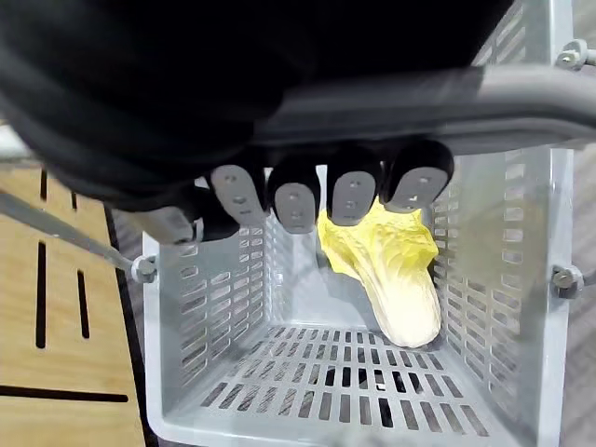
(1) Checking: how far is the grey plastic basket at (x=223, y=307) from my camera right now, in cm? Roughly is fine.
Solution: 27 cm
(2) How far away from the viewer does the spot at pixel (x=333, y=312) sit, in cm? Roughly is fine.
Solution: 36 cm
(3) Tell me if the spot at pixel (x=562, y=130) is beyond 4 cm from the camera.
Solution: yes
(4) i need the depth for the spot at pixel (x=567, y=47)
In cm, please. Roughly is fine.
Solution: 13 cm
